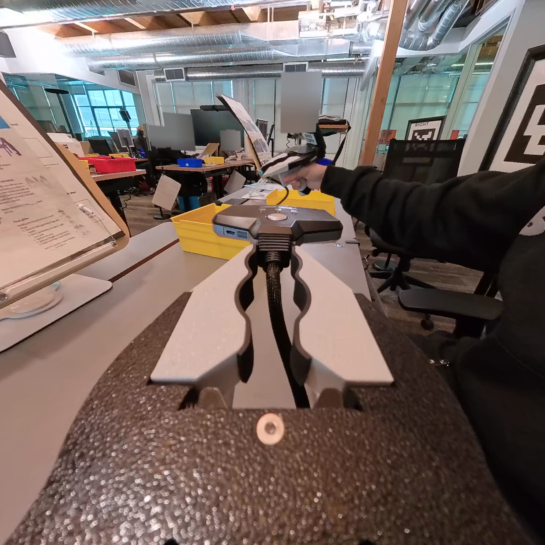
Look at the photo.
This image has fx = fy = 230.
Taking the black HDMI switch seen at (277,224) as the closer one, how much farther is the grey table seen at (147,265)?
A: 29.8 inches
B: 49.8 inches
C: 83.2 inches
D: 17.8 inches
Answer:
D: 17.8 inches
Taking the tilted document stand seen at (50,212) as the closer one, how much farther is the yellow bin seen at (203,233)?
A: 2.4 inches
B: 4.6 inches
C: 8.8 inches
Answer:
C: 8.8 inches
Taking the spot at pixel (238,348) as the closer one, how much farther is the spot at pixel (481,207)?
A: 8.1 inches
B: 12.0 inches
Answer:
B: 12.0 inches
Taking the spot at pixel (284,484) as the closer one, how much farther is the spot at pixel (254,323)?
A: 29.7 inches
B: 14.8 inches
Answer:
B: 14.8 inches
What's the distance to the spot at pixel (14,409) from the camera position?
A: 11.0 inches
B: 30.4 inches
C: 18.2 inches
Answer:
A: 11.0 inches
